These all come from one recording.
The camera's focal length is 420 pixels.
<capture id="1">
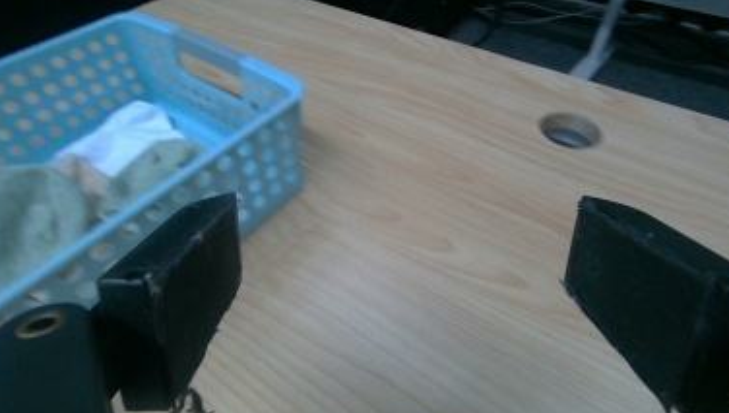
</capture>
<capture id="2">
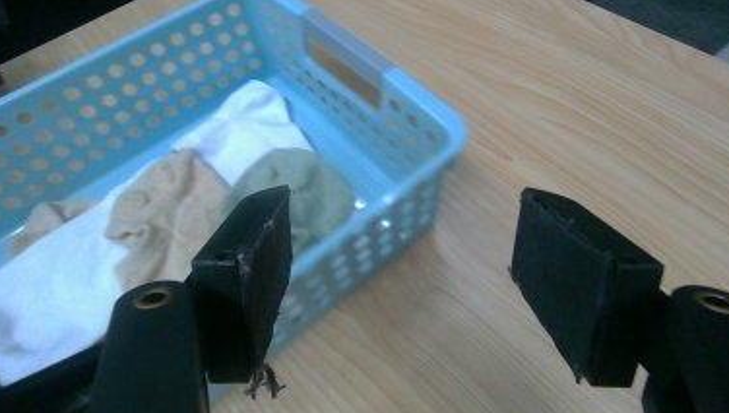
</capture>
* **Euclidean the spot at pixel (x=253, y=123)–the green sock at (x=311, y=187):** 8.7 centimeters
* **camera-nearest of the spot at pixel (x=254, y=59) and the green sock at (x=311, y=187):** the green sock at (x=311, y=187)
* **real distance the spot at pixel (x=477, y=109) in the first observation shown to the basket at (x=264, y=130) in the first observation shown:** 21.1 centimeters
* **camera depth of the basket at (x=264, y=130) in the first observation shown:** 24.9 centimeters
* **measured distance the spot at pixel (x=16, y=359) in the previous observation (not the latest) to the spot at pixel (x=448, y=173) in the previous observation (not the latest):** 29.6 centimeters
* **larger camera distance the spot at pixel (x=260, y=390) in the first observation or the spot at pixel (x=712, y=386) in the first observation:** the spot at pixel (x=260, y=390) in the first observation
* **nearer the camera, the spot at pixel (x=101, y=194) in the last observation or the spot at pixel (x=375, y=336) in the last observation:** the spot at pixel (x=375, y=336) in the last observation
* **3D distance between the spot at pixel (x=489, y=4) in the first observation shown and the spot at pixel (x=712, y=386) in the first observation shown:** 213.7 centimeters
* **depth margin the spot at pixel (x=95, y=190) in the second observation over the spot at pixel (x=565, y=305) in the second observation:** 22.2 centimeters
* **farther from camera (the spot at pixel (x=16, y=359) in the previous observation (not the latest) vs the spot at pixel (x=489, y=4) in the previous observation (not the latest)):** the spot at pixel (x=489, y=4) in the previous observation (not the latest)
